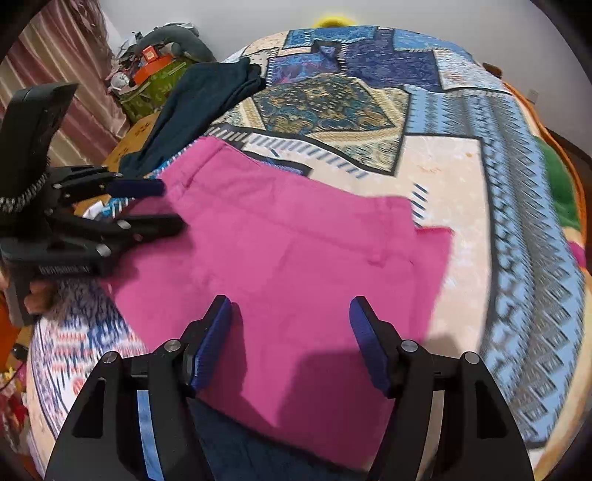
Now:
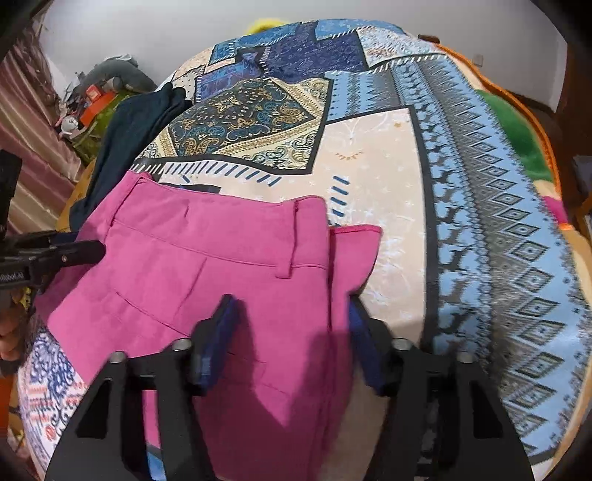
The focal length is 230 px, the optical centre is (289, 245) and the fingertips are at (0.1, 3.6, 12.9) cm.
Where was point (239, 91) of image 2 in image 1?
[327, 83]
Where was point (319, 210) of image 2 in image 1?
[408, 211]
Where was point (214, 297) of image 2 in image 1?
[307, 274]
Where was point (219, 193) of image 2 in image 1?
[309, 176]
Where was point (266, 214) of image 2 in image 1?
[359, 204]
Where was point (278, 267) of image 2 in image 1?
[372, 253]
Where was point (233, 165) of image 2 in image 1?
[325, 151]
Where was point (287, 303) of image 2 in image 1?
[379, 287]
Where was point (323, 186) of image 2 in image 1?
[406, 190]
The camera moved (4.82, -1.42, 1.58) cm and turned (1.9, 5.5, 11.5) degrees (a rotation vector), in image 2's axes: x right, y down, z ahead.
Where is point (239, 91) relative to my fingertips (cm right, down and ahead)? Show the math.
Match in image 1: (327, 83)
Lens distortion: too large to triangulate
Depth by eye ≈ 24.1 cm
Right of the camera ≈ -6.4 cm
Down from the camera ≈ -19.8 cm
Offset = (right, down, depth) - fingertips = (-6.4, -19.8, 24.1) - (0.1, 3.6, 12.9) = (-6.5, -23.4, 11.2) cm
If I closed now, would that point be between the fingertips? no
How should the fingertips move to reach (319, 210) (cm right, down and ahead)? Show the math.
Match in image 1: (408, 211)
Lens distortion: too large to triangulate
Depth by eye ≈ 13.6 cm
Right of the camera = (x - centre x) * depth / focal length = (319 - 289) * 13.6 / 230 = 1.8 cm
Down from the camera = (y - centre y) * depth / focal length = (210 - 245) * 13.6 / 230 = -2.1 cm
Offset = (right, down, depth) - fingertips = (1.8, -2.1, 13.6) - (0.1, 3.6, 12.9) = (1.7, -5.7, 0.7) cm
If I closed now, would that point be between the fingertips? no
